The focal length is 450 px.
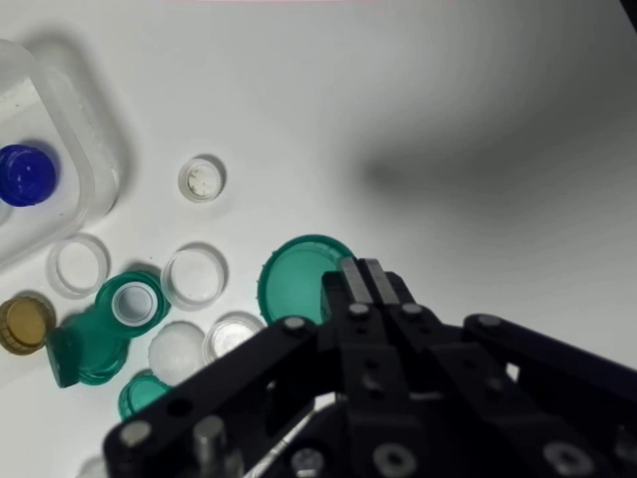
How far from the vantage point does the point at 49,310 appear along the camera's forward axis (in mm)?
301

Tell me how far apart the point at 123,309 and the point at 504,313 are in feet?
0.766

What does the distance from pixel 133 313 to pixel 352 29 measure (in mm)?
220

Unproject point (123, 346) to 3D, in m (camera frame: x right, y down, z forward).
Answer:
(-0.130, 0.072, 0.290)

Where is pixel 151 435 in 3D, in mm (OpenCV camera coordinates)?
(-31, 36, 81)

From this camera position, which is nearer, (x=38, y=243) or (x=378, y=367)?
(x=378, y=367)

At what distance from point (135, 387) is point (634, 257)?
316 millimetres

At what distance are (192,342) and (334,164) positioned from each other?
0.146 meters

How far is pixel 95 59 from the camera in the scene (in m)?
0.281

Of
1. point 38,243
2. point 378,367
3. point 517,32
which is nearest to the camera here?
point 378,367

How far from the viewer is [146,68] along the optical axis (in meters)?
0.280

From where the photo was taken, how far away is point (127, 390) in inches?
11.73

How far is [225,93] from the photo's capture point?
11.00 inches

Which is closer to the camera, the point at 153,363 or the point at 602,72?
the point at 602,72

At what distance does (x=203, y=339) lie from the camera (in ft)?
0.965

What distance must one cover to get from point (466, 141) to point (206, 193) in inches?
6.32

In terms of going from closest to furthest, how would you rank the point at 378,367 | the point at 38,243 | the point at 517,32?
the point at 378,367 < the point at 517,32 < the point at 38,243

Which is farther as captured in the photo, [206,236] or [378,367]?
[206,236]

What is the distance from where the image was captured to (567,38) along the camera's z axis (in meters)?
0.267

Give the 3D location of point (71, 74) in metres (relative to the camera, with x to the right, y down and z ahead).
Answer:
(-0.161, -0.108, 0.283)

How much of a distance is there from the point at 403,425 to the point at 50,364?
287 millimetres

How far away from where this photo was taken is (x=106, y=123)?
0.285m

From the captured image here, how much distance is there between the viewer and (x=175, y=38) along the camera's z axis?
27.8 cm
